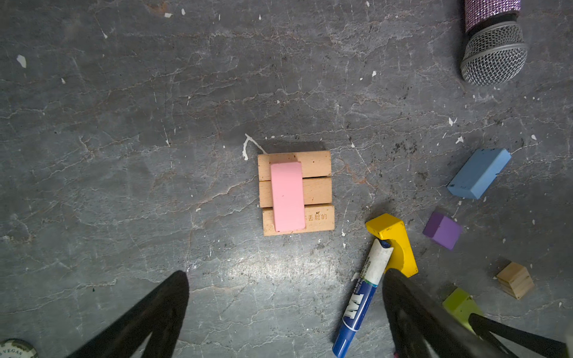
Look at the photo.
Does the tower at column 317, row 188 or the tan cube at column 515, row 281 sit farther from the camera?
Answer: tan cube
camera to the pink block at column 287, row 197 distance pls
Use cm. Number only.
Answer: 18.7
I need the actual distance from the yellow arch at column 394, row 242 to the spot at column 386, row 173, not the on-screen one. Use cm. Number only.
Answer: 7.0
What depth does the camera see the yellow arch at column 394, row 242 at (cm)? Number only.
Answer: 21.3
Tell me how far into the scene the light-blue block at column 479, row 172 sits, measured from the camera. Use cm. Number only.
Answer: 22.2
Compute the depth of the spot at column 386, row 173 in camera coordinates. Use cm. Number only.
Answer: 23.2
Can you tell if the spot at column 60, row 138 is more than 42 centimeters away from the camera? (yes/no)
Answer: no
